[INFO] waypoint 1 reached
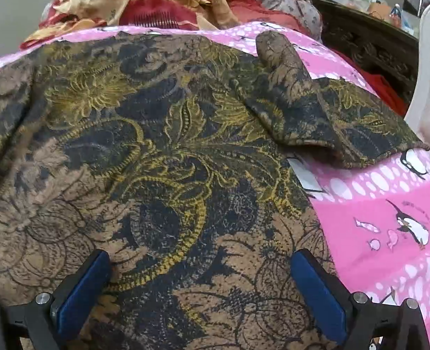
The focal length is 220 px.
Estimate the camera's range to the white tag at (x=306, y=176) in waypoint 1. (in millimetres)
approximately 163 mm

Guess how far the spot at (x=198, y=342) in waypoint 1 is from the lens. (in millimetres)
approximately 74 mm

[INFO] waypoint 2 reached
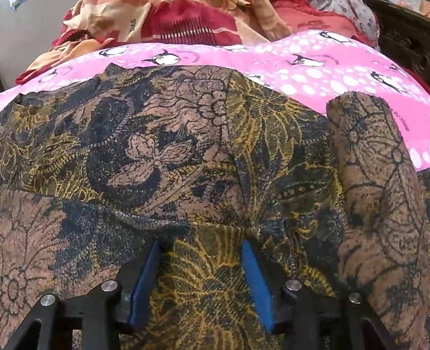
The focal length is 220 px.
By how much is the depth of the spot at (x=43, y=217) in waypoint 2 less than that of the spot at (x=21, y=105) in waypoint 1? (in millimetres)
54 mm

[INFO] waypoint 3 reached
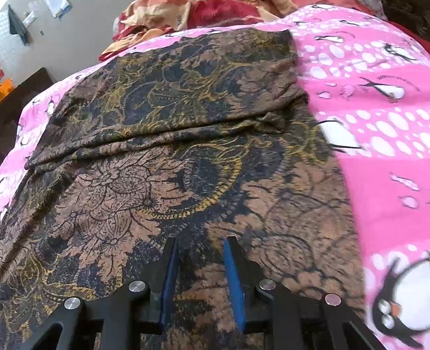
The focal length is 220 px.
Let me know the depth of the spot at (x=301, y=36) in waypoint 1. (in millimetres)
approximately 397 mm

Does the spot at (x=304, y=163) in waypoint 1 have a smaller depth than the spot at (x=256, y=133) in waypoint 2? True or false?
false

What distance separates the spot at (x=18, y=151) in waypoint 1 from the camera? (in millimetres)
approximately 132 mm

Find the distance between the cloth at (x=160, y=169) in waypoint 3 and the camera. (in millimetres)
approximately 168 mm

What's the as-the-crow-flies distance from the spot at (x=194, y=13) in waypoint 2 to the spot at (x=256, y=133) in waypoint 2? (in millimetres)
approximately 537 mm

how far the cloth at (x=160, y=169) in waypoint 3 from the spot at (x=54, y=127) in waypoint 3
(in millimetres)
approximately 292 mm

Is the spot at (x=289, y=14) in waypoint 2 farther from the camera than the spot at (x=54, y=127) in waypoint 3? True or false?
true

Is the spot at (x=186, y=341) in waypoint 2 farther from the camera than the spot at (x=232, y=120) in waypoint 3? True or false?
false

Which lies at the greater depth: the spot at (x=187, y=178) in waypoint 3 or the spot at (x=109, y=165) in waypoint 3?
the spot at (x=109, y=165) in waypoint 3

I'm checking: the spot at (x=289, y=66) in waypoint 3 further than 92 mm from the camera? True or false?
true

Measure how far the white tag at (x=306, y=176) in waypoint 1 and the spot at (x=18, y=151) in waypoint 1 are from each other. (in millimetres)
approximately 251 mm

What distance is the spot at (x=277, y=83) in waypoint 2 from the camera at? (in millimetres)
approximately 191 mm

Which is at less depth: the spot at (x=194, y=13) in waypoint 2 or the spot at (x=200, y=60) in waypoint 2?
the spot at (x=200, y=60) in waypoint 2

